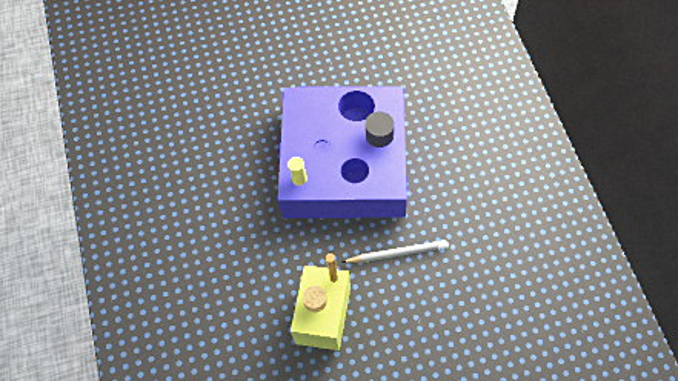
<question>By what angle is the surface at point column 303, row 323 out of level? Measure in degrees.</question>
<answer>approximately 0 deg</answer>
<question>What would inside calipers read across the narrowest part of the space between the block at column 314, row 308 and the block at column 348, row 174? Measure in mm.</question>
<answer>approximately 75 millimetres</answer>
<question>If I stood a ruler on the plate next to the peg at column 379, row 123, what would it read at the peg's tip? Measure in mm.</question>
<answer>approximately 23 millimetres</answer>
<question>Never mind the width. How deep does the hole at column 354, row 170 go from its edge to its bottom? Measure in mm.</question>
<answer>approximately 28 millimetres</answer>
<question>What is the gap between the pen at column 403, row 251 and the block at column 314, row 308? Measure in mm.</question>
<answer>approximately 25 millimetres</answer>
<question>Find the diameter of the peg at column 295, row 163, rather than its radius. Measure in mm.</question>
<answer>approximately 16 millimetres</answer>
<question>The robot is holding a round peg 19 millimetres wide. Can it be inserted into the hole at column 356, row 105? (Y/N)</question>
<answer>Y</answer>
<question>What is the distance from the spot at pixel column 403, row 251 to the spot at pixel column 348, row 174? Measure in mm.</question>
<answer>approximately 109 millimetres</answer>
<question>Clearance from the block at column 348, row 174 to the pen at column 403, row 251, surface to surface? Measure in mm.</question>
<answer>approximately 37 millimetres</answer>
